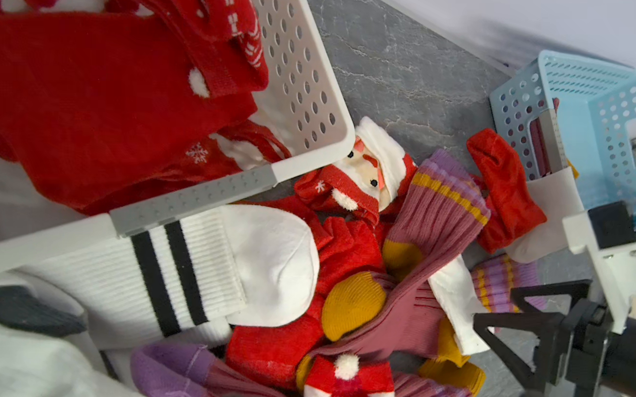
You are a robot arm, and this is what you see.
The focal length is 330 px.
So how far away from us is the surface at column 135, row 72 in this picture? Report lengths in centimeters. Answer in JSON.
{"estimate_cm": 20}
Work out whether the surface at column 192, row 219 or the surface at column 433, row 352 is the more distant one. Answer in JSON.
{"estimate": "surface at column 433, row 352"}
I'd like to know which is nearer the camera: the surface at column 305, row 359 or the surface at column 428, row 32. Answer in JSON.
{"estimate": "surface at column 305, row 359"}
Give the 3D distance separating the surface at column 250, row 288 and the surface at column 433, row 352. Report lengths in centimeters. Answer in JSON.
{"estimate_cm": 19}
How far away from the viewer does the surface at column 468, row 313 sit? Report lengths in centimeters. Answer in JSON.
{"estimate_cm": 29}
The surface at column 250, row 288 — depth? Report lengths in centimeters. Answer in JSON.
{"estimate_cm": 23}
